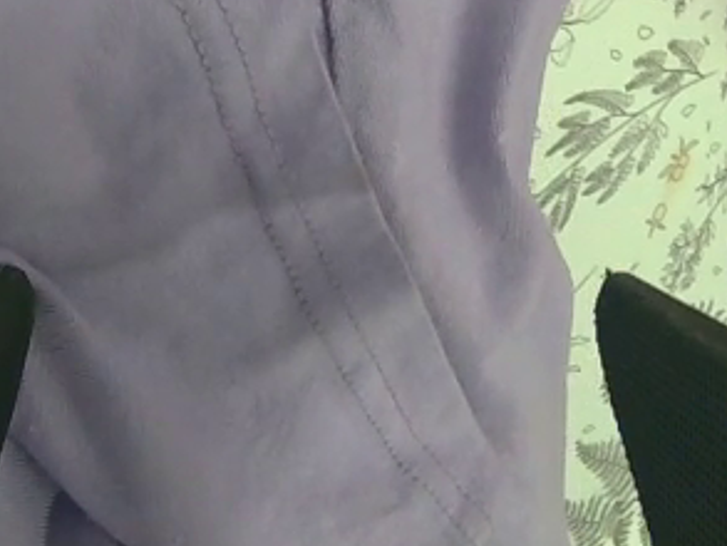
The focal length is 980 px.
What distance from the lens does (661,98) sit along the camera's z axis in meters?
0.268

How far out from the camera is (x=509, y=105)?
0.672 ft

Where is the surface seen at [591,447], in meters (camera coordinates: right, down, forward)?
(0.069, 0.052, 0.305)

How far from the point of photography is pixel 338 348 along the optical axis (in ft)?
0.632

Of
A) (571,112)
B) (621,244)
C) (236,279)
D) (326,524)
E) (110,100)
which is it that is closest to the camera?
(110,100)

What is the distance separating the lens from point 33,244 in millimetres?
148

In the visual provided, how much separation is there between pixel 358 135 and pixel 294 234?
22mm

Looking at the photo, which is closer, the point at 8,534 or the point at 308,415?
the point at 8,534

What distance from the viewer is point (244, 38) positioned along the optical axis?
0.161m

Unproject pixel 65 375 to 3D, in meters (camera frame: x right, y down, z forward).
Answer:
(-0.048, 0.016, 0.156)

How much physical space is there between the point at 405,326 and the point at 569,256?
0.079 metres

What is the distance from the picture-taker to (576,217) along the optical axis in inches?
10.17

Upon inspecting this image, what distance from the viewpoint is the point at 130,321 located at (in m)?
0.162

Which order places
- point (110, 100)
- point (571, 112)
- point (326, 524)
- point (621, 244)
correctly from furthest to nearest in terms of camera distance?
point (621, 244) > point (571, 112) > point (326, 524) > point (110, 100)

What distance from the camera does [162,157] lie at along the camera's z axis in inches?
6.22

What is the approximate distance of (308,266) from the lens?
0.601ft

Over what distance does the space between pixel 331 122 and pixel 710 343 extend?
0.281ft

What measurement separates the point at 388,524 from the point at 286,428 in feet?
0.129

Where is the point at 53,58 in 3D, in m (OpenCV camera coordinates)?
(-0.046, -0.032, 0.140)

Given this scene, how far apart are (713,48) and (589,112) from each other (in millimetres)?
58

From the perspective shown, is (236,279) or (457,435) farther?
(457,435)

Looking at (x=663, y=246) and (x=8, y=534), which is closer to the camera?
(x=8, y=534)

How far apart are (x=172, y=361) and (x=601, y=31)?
138mm
